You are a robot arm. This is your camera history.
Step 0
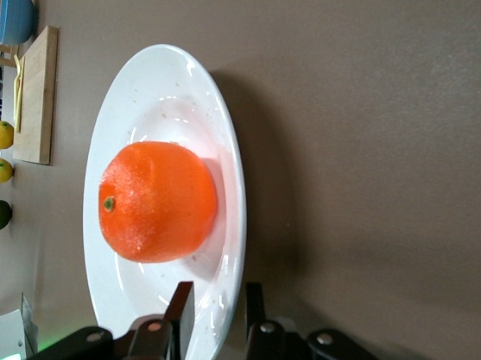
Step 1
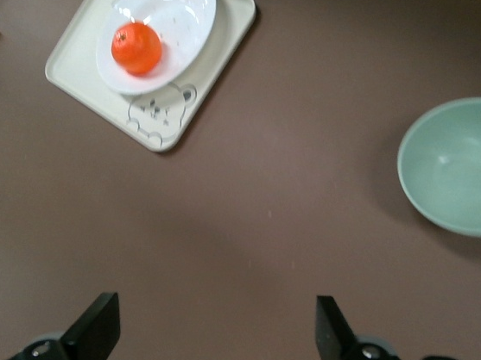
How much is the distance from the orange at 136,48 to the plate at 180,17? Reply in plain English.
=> Best guess: 10.4 centimeters.
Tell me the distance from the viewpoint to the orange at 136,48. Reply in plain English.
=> The depth is 49.2 centimeters.
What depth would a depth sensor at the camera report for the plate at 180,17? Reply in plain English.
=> The camera is 54.3 centimeters from the plate at 180,17.
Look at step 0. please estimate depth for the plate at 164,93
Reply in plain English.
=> Close to 23.6 centimeters.
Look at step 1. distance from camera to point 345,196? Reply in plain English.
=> 37.3 centimeters, roughly.
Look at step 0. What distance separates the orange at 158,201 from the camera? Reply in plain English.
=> The depth is 17.2 centimeters.
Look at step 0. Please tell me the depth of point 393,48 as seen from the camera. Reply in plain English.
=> I'd estimate 13.6 centimeters.
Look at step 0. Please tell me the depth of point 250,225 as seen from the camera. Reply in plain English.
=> It's about 19.3 centimeters away.
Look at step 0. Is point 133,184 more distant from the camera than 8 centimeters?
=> Yes.
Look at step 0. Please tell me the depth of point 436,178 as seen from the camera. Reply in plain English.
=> Looks like 12.2 centimeters.
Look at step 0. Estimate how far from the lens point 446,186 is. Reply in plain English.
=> 11.9 centimeters.
